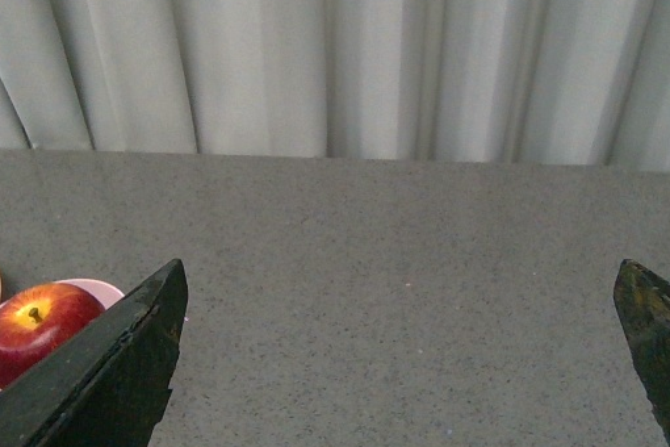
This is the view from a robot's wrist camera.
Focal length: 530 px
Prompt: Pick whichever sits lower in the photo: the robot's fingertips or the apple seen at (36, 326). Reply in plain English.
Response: In the photo, the apple seen at (36, 326) appears lower than the robot's fingertips.

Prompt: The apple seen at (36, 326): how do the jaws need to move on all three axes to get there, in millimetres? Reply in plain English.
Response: Getting the fingertips onto the apple seen at (36, 326) requires moving 216 mm to the left, 202 mm down and 165 mm forward.

